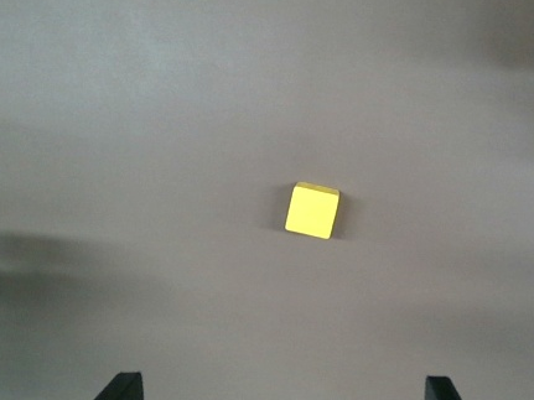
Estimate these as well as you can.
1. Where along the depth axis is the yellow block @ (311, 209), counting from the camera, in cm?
about 51.8 cm
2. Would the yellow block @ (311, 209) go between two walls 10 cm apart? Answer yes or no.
yes
